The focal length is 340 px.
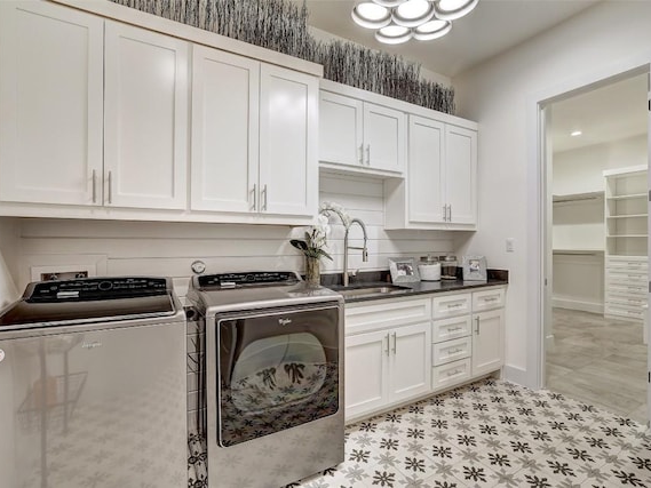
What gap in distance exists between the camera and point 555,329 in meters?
4.61

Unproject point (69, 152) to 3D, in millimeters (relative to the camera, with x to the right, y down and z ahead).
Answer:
(-1156, -414, 1564)

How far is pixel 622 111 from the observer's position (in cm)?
414

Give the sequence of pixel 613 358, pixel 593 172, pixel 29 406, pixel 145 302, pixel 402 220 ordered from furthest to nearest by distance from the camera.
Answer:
pixel 593 172, pixel 613 358, pixel 402 220, pixel 145 302, pixel 29 406

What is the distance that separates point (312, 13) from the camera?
8.21 feet

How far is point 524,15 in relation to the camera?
2492 millimetres

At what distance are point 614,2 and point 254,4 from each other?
8.10ft

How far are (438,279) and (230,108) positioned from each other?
2158 millimetres

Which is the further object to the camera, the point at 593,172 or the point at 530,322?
the point at 593,172

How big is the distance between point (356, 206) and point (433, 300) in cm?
97

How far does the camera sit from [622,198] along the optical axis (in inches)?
206

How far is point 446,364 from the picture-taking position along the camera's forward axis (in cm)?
254

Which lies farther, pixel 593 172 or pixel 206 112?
pixel 593 172

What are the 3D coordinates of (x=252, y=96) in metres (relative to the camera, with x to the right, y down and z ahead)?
(-0.42, -0.86, 1.98)

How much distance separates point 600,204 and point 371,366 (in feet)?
18.9

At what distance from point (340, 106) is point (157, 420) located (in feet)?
7.06

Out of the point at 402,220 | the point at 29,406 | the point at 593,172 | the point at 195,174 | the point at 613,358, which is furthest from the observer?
the point at 593,172

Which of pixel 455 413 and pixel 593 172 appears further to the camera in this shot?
pixel 593 172

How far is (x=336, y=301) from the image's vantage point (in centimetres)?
180

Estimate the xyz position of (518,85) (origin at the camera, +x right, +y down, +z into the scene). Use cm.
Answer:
(167, -137, 286)

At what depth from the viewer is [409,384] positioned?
7.68 feet

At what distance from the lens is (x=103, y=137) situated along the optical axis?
1.62m

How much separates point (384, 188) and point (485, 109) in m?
1.27
